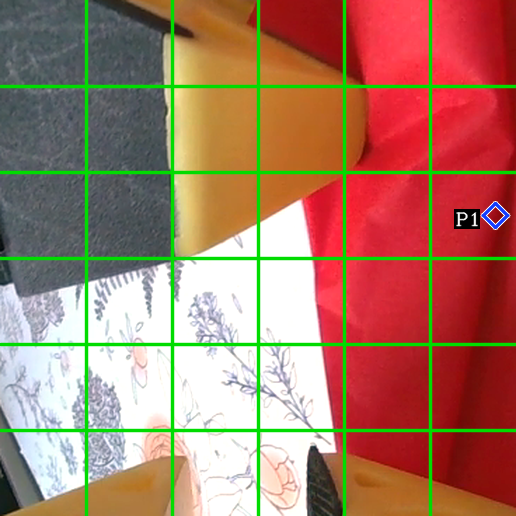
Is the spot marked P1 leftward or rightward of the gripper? Should be right.
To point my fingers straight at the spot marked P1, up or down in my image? That's a move up.
